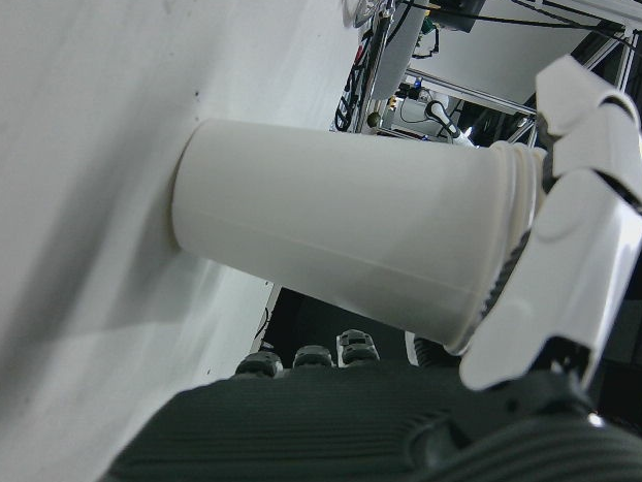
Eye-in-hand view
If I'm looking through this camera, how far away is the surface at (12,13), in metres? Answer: About 0.087 metres.
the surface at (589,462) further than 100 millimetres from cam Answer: No.
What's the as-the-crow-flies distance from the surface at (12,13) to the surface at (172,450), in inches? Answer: About 3.3 inches.
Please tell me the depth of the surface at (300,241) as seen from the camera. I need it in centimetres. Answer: About 16.4 centimetres.
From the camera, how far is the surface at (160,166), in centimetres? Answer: About 16.1 centimetres.
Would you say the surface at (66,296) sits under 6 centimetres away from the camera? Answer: No.
